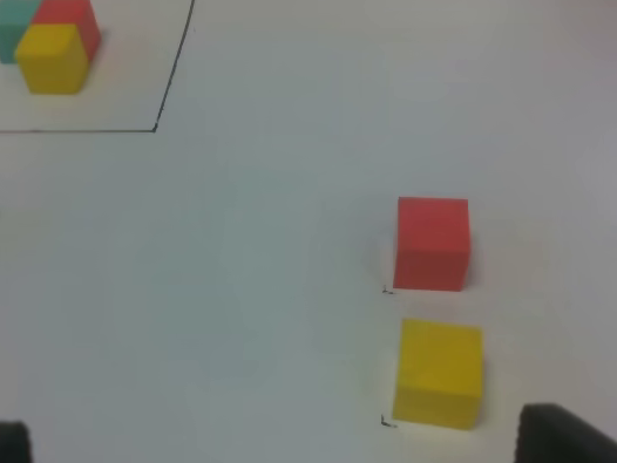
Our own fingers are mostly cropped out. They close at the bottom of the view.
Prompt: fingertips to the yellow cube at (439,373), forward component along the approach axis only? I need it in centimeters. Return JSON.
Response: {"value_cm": 18.2}

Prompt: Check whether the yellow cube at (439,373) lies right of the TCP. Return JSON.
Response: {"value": true}

